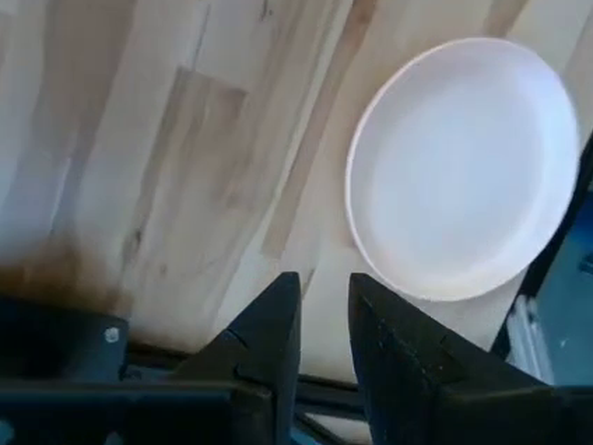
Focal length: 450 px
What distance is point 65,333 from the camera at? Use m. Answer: 0.264 meters
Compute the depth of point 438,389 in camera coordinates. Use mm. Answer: 59 millimeters
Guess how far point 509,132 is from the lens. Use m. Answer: 0.339 meters
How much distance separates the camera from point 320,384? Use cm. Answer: 35.4 centimeters
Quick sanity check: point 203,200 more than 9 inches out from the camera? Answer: yep
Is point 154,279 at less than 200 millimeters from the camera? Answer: nope
